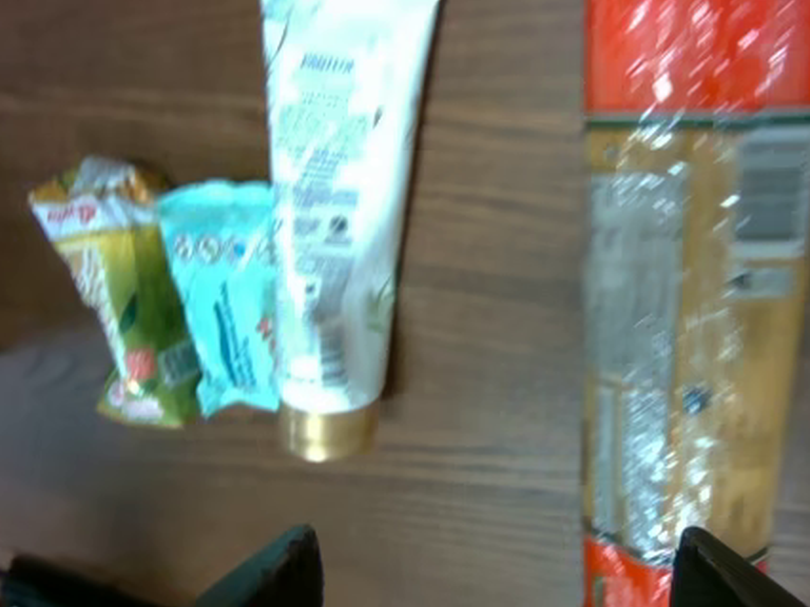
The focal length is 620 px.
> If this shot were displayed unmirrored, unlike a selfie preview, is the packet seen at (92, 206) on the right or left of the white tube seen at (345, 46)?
Left
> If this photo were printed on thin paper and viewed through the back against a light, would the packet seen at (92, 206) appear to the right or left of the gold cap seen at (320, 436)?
Right
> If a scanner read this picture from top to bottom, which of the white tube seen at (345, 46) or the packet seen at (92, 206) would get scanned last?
The packet
